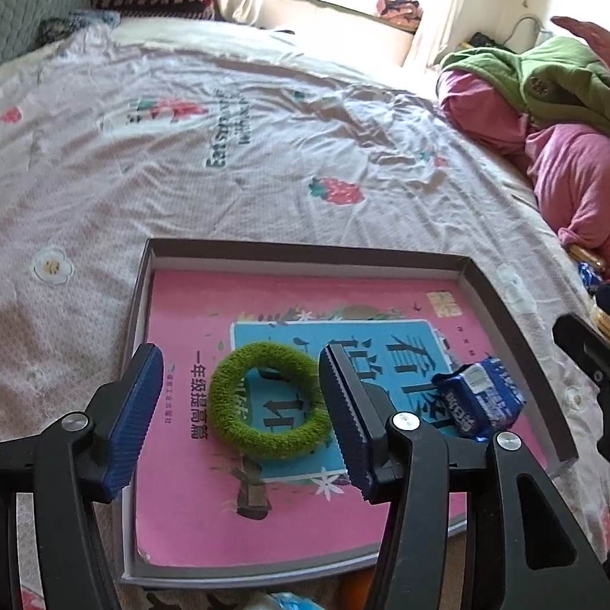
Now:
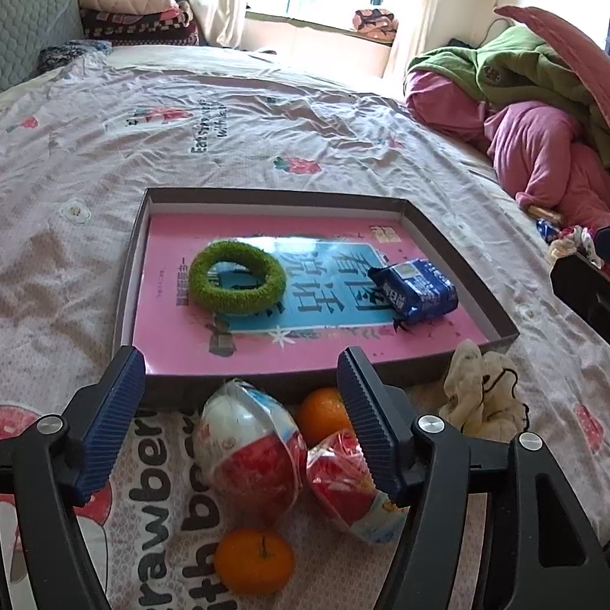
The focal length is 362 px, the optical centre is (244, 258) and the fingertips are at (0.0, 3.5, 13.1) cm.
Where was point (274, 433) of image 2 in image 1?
out of view
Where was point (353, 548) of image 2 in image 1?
out of view
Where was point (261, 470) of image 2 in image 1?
out of view
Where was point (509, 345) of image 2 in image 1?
[566, 467]
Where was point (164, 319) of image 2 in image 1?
[176, 460]
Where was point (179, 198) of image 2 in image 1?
[191, 252]
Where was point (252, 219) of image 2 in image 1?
[285, 282]
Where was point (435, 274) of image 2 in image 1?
[506, 383]
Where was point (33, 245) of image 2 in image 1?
out of view
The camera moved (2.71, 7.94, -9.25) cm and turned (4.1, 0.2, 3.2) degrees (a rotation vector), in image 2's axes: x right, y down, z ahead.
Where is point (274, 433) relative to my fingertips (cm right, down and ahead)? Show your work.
Match in image 1: out of view, so can't triangulate
Estimated depth ≈ 14.7 cm
Right of the camera ≈ 1.4 cm
Down from the camera ≈ 7.8 cm
Offset = (right, down, depth) − fingertips = (1.4, 7.8, 14.7) − (0.0, 3.5, 13.1) = (1.4, 4.3, 1.6) cm
Is that point where the fingertips would close? no
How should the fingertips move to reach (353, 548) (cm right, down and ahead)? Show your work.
Match in image 1: out of view, so can't triangulate
Estimated depth ≈ 14.0 cm
Right of the camera ≈ 5.8 cm
Down from the camera ≈ 15.5 cm
Offset = (right, down, depth) − fingertips = (5.8, 15.5, 14.0) − (0.0, 3.5, 13.1) = (5.8, 12.0, 0.9) cm
Is that point where the fingertips would close? no
